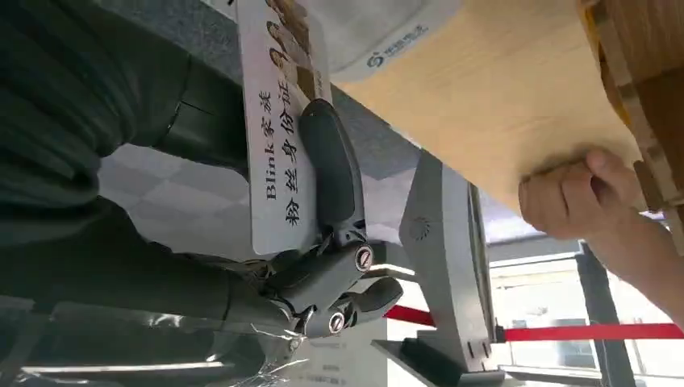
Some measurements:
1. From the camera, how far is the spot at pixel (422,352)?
1.173 m
